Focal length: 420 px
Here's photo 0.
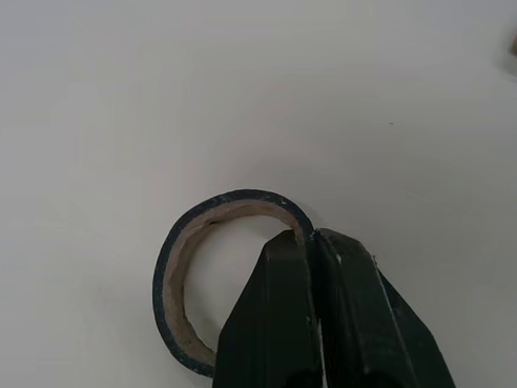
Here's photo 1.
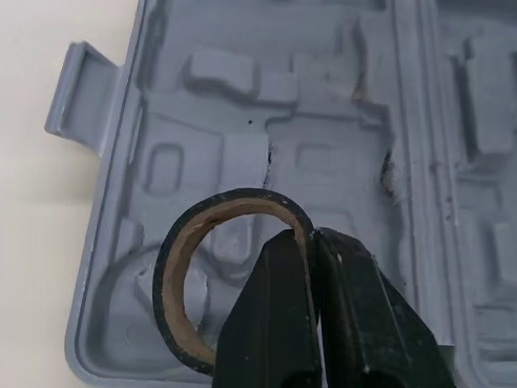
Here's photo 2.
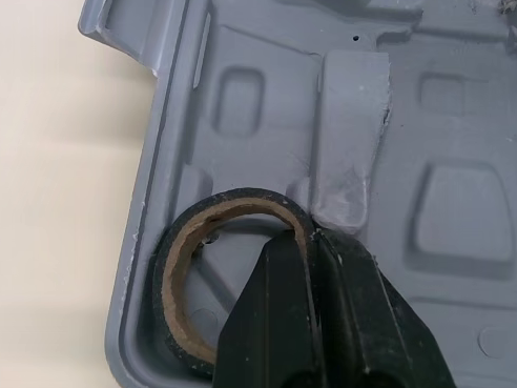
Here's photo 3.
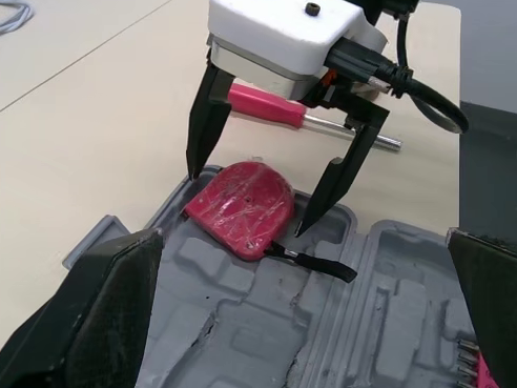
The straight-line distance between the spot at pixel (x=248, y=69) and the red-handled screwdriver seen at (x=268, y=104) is 8.0 inches.
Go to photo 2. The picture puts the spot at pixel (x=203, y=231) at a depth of 4.0 inches.
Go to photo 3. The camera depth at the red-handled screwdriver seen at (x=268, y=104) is 14.6 inches.
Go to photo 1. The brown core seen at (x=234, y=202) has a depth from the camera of 3.7 inches.
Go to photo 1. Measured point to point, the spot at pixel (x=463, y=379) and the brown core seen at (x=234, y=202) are 3.9 inches apart.
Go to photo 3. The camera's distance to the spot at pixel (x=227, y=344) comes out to 8.5 inches.
